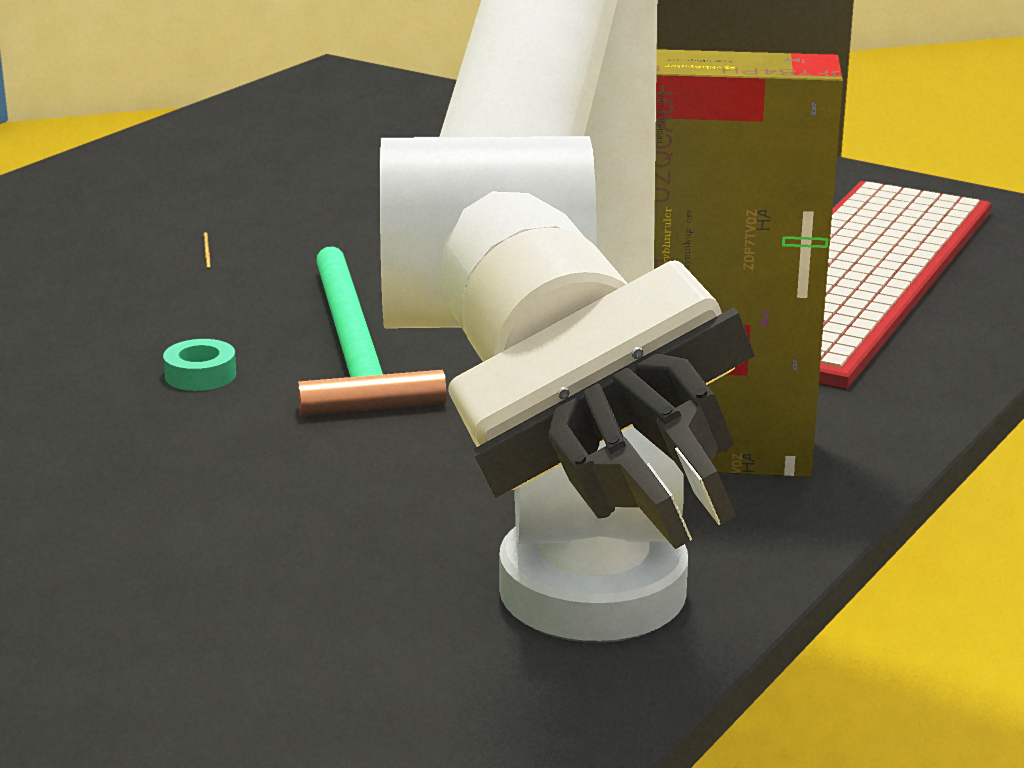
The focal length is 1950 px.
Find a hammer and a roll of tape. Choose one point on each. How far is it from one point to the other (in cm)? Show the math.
Hammer: at (361, 359), depth ≈ 150.6 cm
Roll of tape: at (199, 364), depth ≈ 151.2 cm
Gap in the image plane ≈ 12.6 cm
Depth gap = 151.2 - 150.6 = 0.6 cm
Straight-line distance = √(gap in the image plane² + depth gap²) = √(12.6² + 0.6²) = 12.6 cm
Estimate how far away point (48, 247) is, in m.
1.78
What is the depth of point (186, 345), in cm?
154.3
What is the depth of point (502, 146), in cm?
90.6
